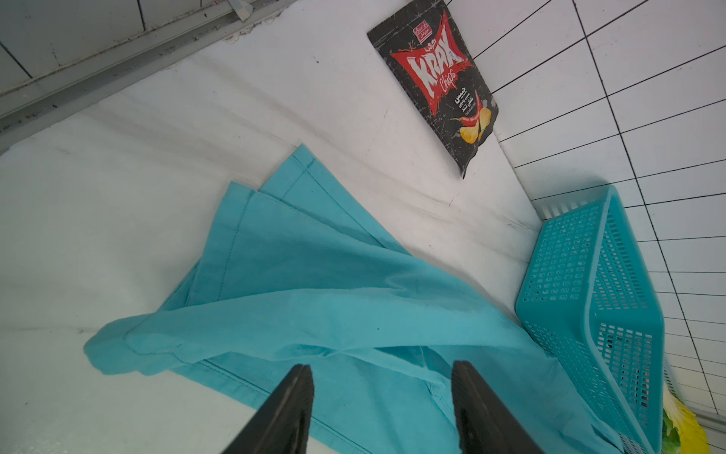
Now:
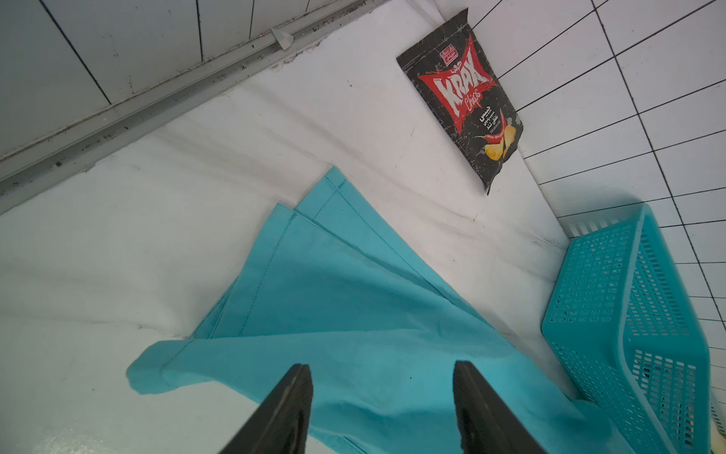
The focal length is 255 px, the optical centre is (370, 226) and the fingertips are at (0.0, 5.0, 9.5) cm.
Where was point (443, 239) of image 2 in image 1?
[419, 224]
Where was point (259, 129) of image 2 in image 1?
[214, 107]
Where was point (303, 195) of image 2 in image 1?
[267, 177]
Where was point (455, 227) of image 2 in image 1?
[431, 212]
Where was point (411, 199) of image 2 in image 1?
[386, 183]
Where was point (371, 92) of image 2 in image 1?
[340, 69]
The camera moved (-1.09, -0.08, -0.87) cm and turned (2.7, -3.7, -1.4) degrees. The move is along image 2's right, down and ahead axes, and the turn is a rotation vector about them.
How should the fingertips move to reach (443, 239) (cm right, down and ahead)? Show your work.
Match in image 1: (419, 224)
Lens distortion: small
Corrected for the turn = (419, 224) rotated by (-2.7, 3.7, 1.4) degrees = (436, 238)
Parallax in x = 436 − 443 = -7 px, too small to triangulate
Estimated depth ≈ 31.4 cm
Right of the camera = (x − centre x) × depth / focal length = (443 − 370) × 31.4 / 255 = 9.0 cm
Down from the camera = (y − centre y) × depth / focal length = (239 − 226) × 31.4 / 255 = 1.6 cm
Offset = (right, down, depth) − fingertips = (9.0, 1.6, 31.4) − (0.0, 5.0, 9.5) = (9.0, -3.4, 21.9) cm
Would the fingertips close on that exact spot? no
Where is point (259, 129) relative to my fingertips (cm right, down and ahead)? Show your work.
Match in image 1: (214, 107)
Lens distortion: small
Corrected for the turn = (214, 107) rotated by (-2.7, 3.7, 1.4) degrees = (241, 122)
Parallax in x = 241 − 259 = -18 px
Pixels from centre = 241 − 370 = -129 px
Depth = (focal length × move right − pixels from centre × move ahead) / parallax = (255 × (-1.09) − (-129) × (-0.87)) / (-18) = (-277.95 − 112.23) / (-18) = -390.18 / (-18) = 21.7 cm
Right of the camera ≈ -9.5 cm
Down from the camera ≈ -7.8 cm
Offset = (right, down, depth) − fingertips = (-9.5, -7.8, 21.7) − (0.0, 5.0, 9.5) = (-9.5, -12.8, 12.2) cm
Would the fingertips close on that exact spot? no
